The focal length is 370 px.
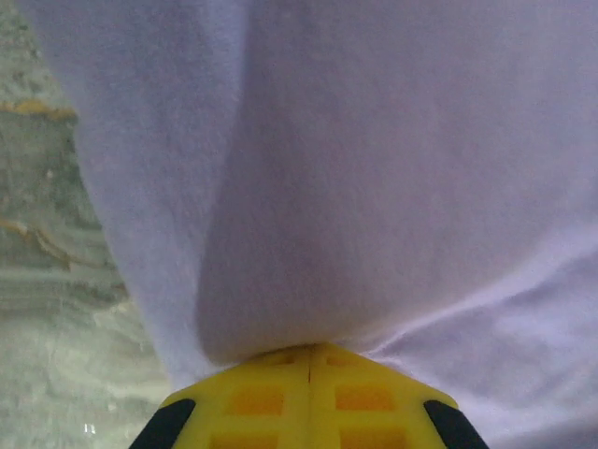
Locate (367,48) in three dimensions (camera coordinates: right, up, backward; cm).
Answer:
(1.4, 3.8, -7.7)

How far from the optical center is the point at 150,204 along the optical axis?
0.263ft

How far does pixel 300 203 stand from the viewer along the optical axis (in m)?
0.085

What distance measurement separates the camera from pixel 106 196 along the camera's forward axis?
78 mm

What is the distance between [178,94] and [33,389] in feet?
0.267

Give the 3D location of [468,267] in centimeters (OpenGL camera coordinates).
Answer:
(4.6, -1.2, -10.2)

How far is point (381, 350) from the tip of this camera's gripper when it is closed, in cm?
2.6

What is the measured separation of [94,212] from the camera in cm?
7.9

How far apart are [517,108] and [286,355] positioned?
8.2 centimetres

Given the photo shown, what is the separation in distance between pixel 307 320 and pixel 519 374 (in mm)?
82

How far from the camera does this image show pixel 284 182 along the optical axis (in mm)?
83

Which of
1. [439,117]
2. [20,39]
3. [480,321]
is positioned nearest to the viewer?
[20,39]

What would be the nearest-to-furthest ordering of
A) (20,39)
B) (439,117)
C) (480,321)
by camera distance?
(20,39), (439,117), (480,321)

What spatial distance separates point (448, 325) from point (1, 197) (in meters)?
0.117

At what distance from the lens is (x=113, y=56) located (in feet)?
0.224

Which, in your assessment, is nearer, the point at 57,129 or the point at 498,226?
the point at 57,129

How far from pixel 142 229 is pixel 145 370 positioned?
4.3 cm

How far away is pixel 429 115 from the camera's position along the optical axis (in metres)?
0.086

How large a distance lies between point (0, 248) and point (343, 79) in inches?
3.17

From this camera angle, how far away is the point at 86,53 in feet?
0.220

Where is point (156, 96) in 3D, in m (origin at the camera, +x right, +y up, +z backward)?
(-0.029, 0.025, -0.072)

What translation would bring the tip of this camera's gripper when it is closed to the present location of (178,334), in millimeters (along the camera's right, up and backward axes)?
(-33, 7, -1)

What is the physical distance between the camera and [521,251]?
0.346 feet

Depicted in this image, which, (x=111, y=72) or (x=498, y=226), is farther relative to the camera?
(x=498, y=226)

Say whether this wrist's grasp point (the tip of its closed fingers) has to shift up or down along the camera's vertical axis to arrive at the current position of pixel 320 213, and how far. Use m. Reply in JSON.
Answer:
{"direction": "up", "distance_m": 0.038}

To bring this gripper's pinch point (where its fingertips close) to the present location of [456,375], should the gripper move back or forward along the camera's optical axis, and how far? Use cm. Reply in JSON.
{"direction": "forward", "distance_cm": 2.4}
